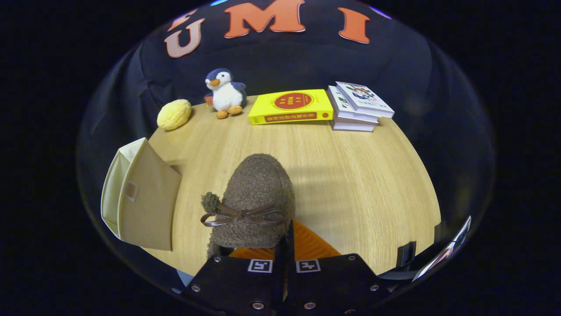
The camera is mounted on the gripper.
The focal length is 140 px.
What's the depth of pixel 296,206 in this frame in inches?
=> 11.3 in
The brown fuzzy shoe at 257,193 is how far from the camera in inches?
=> 5.5 in
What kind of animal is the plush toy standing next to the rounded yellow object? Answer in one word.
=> Penguin
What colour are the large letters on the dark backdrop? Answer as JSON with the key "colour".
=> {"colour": "orange"}
Do you think the yellow bun-shaped toy at 174,114 or the wooden table at 359,175 is closer to the camera?
=> The wooden table
Distance from the yellow book at 291,106 to the wooden table at 359,175 in inches?
=> 11.9 in
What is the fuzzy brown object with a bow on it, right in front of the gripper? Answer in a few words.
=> a fuzzy brown shoe
